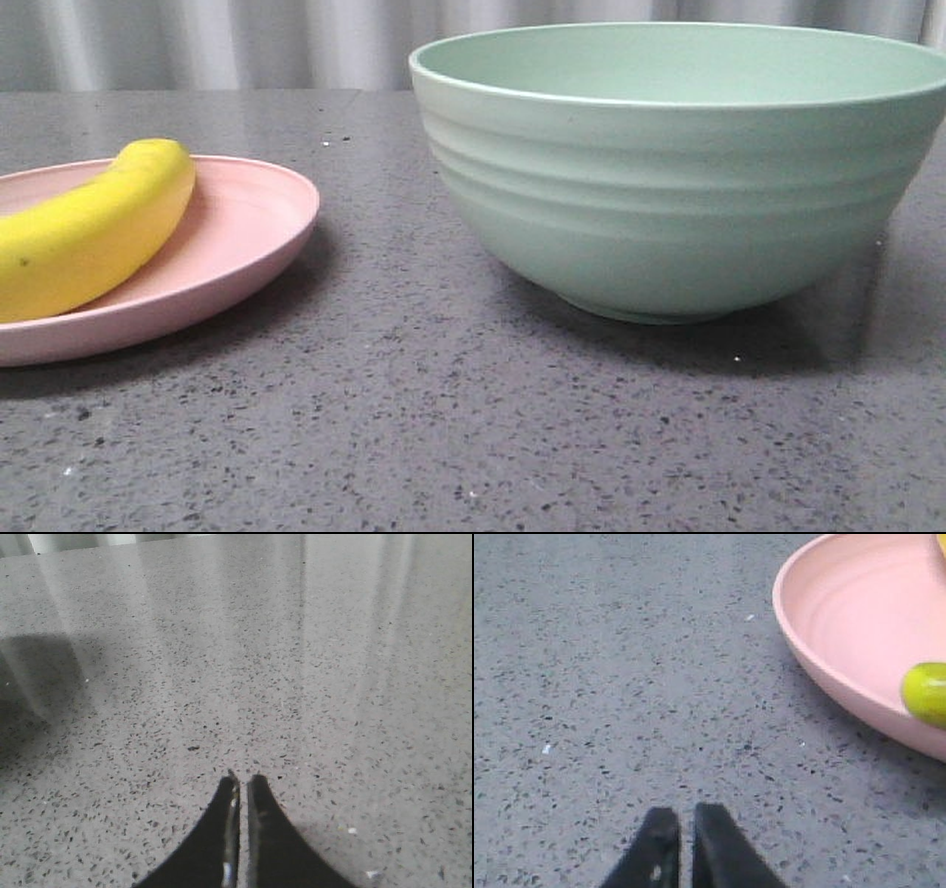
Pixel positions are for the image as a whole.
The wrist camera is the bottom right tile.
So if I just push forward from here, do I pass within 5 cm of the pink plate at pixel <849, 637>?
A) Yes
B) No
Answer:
B
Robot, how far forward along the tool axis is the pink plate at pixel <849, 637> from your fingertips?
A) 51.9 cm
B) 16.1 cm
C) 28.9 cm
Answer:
B
